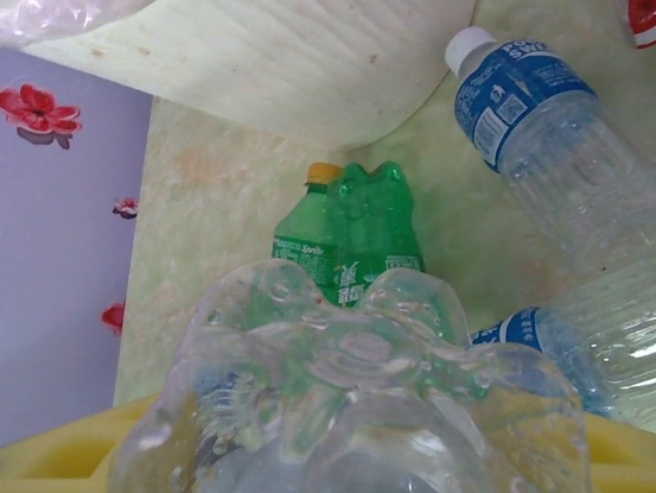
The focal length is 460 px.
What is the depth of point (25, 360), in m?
0.63
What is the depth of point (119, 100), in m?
0.77
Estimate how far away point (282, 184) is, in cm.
45.7
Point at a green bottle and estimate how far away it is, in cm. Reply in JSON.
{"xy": [370, 203], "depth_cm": 30.2}
